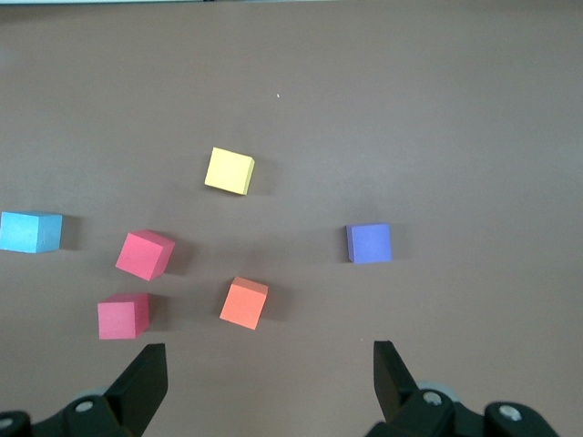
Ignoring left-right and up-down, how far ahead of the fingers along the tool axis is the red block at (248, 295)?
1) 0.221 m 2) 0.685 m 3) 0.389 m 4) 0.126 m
3
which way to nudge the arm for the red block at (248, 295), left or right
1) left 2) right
1
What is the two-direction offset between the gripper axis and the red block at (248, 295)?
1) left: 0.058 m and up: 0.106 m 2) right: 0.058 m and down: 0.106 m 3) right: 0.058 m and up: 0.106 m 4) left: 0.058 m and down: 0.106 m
4
